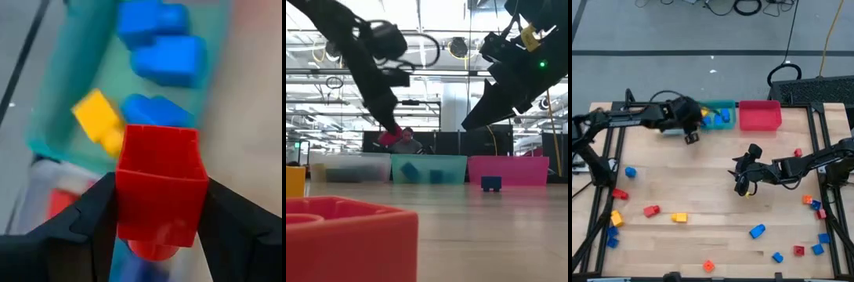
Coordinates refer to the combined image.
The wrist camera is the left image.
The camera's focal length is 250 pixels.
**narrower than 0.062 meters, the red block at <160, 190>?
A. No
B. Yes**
B.

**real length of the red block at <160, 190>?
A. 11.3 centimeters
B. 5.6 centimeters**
B.

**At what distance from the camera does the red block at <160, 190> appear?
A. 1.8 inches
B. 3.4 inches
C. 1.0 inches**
B.

